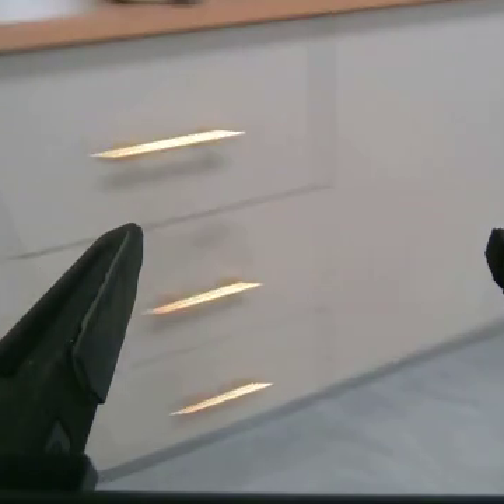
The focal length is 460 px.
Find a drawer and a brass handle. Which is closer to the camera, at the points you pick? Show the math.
Drawer: pixel (58, 105), depth ≈ 47.9 cm
Brass handle: pixel (213, 135), depth ≈ 56.1 cm
Depths: 47.9 < 56.1
Closer to the camera: drawer
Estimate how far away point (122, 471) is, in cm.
87.3
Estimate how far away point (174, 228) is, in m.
0.614
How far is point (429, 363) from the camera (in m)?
1.061
